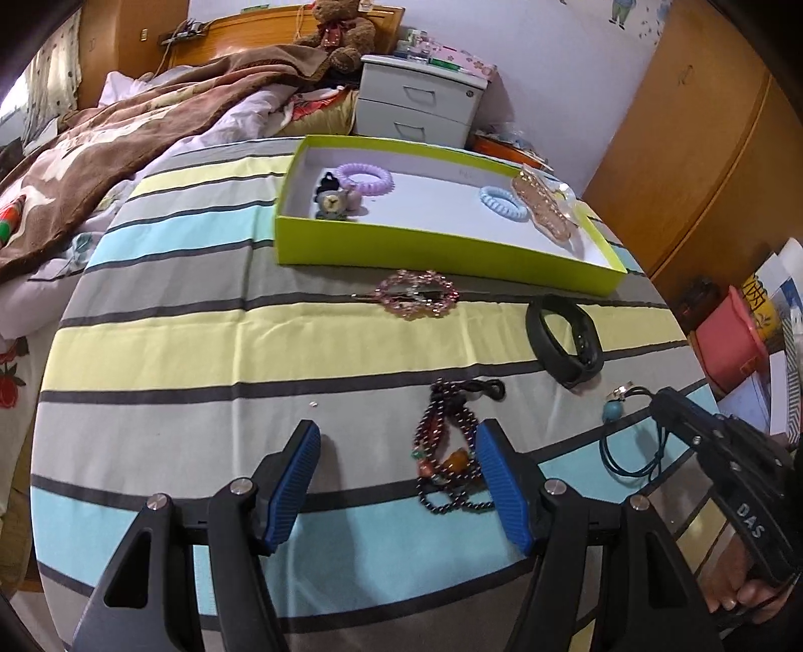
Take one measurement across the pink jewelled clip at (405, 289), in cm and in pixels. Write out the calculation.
Physical size ≈ 2.7 cm
Edge pixels: (405, 270), (405, 318)
Size in the image = 318 − 270 = 48 px
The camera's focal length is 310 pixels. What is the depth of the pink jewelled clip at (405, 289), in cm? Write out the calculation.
Distance from the camera = focal length × physical size ÷ size in the image = 310 × 2.7 ÷ 48 = 17.4 cm
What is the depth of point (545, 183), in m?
0.260
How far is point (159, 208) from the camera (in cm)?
18.5
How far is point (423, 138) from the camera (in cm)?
84.9
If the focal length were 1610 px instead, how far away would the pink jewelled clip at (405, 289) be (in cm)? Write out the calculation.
Distance from the camera = focal length × physical size ÷ size in the image = 1610 × 2.7 ÷ 48 = 90.6 cm
